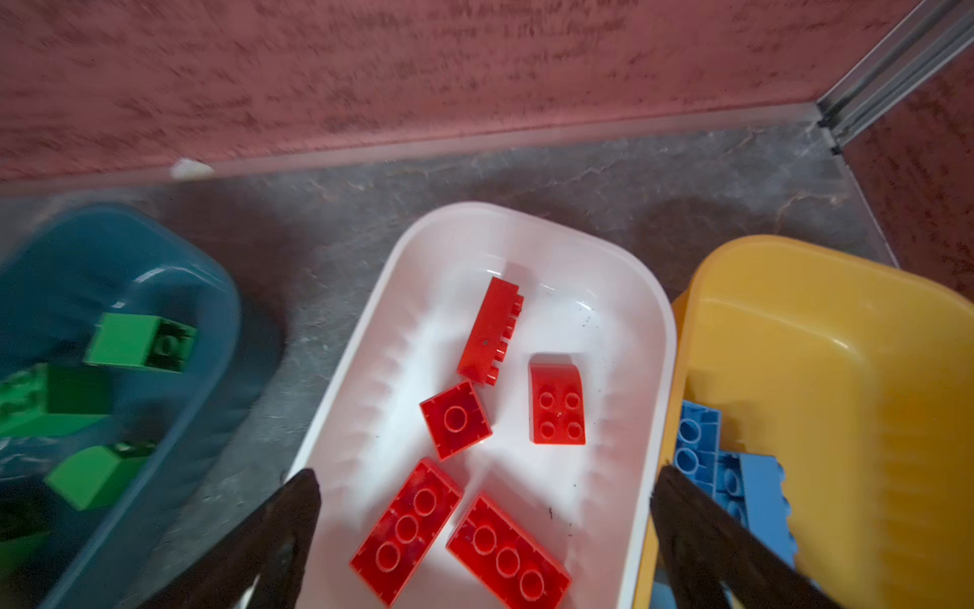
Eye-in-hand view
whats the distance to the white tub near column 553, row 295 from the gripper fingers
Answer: about 17.5 cm
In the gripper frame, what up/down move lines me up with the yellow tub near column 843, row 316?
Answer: 2.3 cm down
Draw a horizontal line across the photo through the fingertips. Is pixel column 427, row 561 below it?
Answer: yes
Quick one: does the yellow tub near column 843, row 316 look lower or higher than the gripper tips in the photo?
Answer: higher
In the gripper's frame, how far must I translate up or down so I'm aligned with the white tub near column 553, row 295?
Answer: 2.6 cm down
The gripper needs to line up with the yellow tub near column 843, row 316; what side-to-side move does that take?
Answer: 23.7 cm right
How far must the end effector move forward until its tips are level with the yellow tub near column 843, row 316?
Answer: about 12.7 cm
